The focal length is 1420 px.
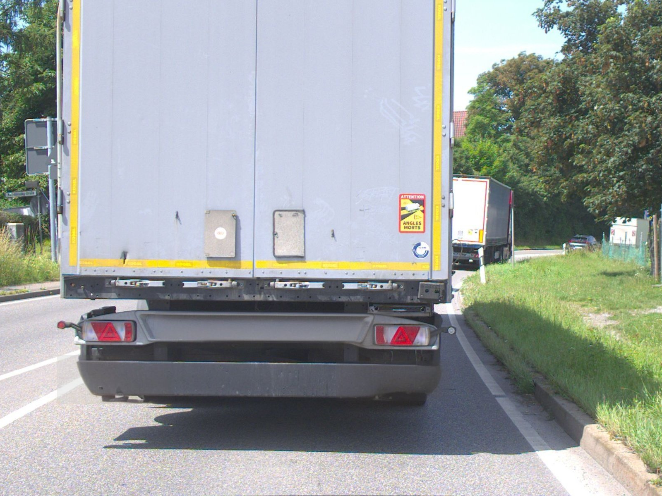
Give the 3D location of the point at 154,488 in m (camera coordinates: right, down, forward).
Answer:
(-1.02, 1.38, 8.21)

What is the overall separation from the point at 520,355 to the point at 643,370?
8.53 feet

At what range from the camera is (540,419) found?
1137 cm

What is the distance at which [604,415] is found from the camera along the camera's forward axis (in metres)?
10.0

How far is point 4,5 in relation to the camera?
140ft

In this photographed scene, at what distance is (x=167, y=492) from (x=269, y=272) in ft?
5.04

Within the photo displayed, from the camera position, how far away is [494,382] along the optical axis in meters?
14.1

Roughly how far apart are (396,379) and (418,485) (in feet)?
2.76

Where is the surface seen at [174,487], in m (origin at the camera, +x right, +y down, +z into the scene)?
(-0.89, 1.37, 8.14)

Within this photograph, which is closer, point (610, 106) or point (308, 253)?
point (308, 253)

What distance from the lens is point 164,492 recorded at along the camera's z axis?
8038mm

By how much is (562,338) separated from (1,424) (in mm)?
8075

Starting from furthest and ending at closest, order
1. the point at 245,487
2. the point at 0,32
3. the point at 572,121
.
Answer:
the point at 572,121 → the point at 0,32 → the point at 245,487

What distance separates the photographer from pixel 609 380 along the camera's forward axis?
1189 centimetres

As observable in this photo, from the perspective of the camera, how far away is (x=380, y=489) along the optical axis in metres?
8.17

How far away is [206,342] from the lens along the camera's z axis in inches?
371

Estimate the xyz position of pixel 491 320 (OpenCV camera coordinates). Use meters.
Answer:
(2.45, 1.10, 21.66)

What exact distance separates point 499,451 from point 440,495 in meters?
1.55

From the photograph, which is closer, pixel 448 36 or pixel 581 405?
pixel 448 36

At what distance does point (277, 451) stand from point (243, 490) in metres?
1.51

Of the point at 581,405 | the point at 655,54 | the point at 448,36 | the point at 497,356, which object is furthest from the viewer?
the point at 655,54

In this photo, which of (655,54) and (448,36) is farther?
(655,54)

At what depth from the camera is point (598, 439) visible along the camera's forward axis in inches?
373
